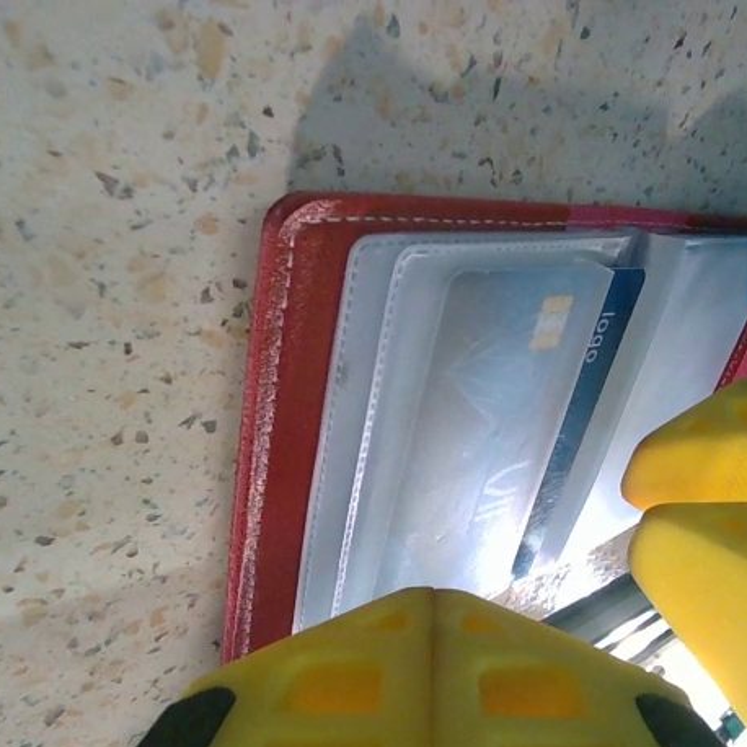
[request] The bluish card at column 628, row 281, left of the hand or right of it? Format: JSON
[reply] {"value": "right"}
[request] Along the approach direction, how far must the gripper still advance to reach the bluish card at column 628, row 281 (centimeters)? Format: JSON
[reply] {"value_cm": 5.8}
